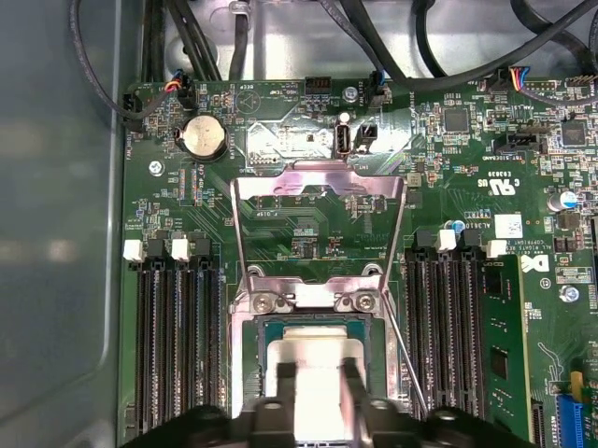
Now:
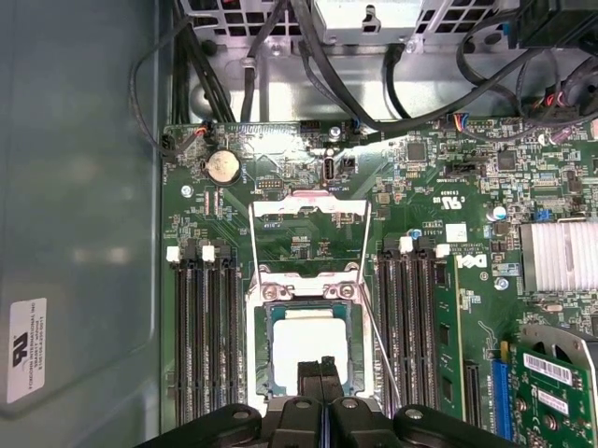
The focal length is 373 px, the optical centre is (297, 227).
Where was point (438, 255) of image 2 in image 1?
[490, 254]
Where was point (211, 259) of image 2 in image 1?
[184, 256]
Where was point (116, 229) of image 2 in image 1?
[41, 212]
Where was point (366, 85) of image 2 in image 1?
[389, 38]
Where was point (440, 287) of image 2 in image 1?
[492, 298]
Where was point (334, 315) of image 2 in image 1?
[348, 334]
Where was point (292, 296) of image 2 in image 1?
[293, 307]
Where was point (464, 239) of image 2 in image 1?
[519, 234]
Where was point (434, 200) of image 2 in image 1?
[480, 183]
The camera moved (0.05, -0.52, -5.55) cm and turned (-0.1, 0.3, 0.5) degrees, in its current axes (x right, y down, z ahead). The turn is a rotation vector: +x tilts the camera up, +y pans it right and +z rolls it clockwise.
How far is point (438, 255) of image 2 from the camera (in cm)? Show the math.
In image 1: (490, 254)
Lens distortion: small
Without the rotation = (490, 254) rotated by (0.1, -0.3, -0.5) degrees = (488, 252)
Disparity in x = 488 - 438 = 50 px
Pixels from centre = 488 - 297 = 191 px
Depth = (focal length * move right - pixels from centre * move ahead) / disparity = (373 * 0.05 - 191 * (-5.55)) / 50 = (18.65 - (-1060.05)) / 50 = 1078.7 / 50 = 21.6 cm
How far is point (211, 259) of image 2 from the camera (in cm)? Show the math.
In image 1: (184, 256)
Lens distortion: small
Without the rotation = (184, 256) rotated by (0.1, -0.3, -0.5) degrees = (182, 256)
Disparity in x = 182 - 211 = -29 px
Pixels from centre = 182 - 297 = -115 px
Depth = (focal length * move right - pixels from centre * move ahead) / disparity = (373 * 0.05 - (-115) * (-5.55)) / (-29) = (18.65 - 638.25) / (-29) = -619.6 / (-29) = 21.4 cm
